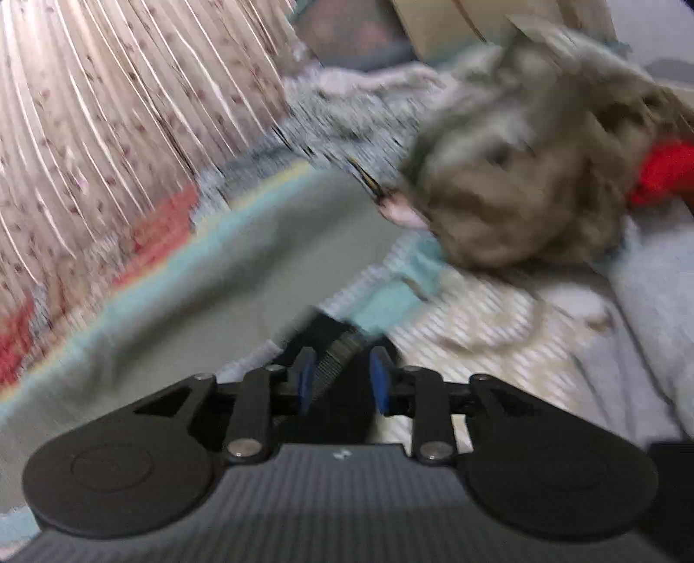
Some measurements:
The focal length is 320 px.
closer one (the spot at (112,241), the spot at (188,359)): The spot at (188,359).
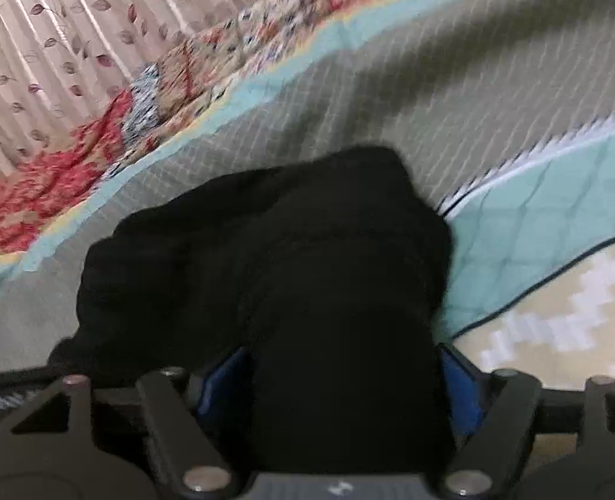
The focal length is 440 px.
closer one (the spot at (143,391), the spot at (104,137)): The spot at (143,391).
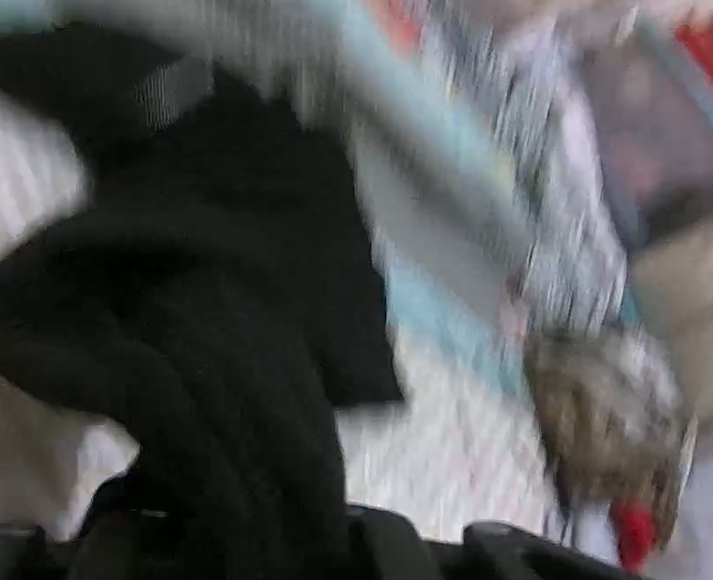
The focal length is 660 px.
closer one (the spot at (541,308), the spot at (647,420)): The spot at (647,420).
